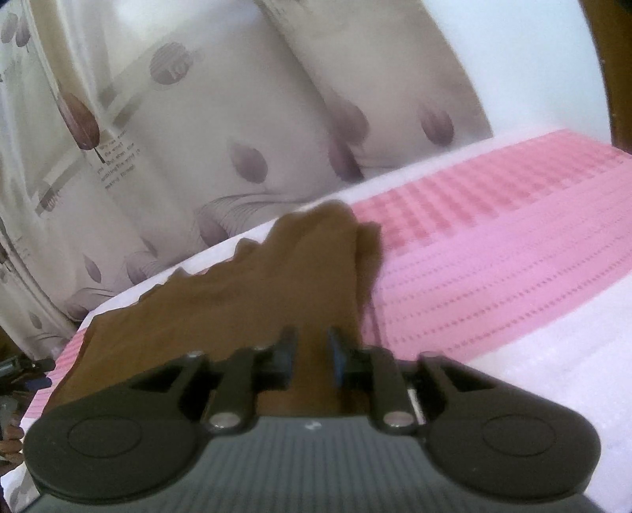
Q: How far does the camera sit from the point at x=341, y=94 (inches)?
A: ~14.6 inches
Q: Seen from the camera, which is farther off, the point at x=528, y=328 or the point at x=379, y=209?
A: The point at x=379, y=209
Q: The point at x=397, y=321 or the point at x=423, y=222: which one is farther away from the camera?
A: The point at x=423, y=222
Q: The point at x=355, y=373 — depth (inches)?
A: ~3.2 inches
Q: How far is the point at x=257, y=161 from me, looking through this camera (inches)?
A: ~18.4 inches
